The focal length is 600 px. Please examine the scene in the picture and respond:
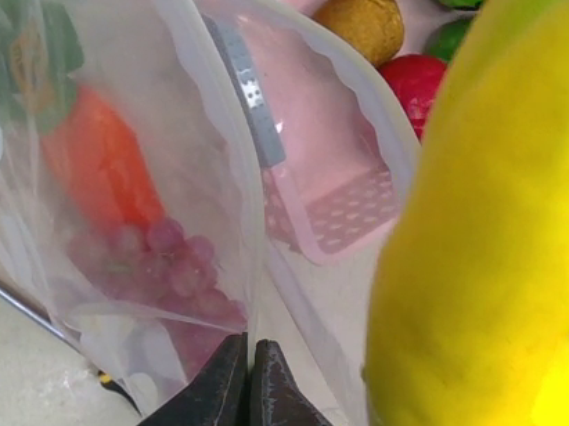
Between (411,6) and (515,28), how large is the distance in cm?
41.1

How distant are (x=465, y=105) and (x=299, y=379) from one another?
1.216 ft

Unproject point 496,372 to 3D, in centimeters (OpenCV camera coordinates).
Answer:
(3.1, 2.4, 8.7)

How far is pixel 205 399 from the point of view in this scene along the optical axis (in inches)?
3.84

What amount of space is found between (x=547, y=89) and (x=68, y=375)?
32.9 centimetres

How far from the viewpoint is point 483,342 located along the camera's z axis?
0.275 feet

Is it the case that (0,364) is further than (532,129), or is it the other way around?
(0,364)

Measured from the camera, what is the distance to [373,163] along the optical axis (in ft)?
1.437

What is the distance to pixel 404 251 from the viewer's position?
8.9cm

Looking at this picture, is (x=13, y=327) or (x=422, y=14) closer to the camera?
(x=13, y=327)

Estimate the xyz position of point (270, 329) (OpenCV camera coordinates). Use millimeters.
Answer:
(-10, 80, 404)

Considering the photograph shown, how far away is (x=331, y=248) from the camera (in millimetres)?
338

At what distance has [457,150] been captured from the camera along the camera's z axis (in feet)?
0.255

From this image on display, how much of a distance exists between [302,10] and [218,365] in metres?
0.333

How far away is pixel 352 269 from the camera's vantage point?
1.453 feet

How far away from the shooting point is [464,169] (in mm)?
77
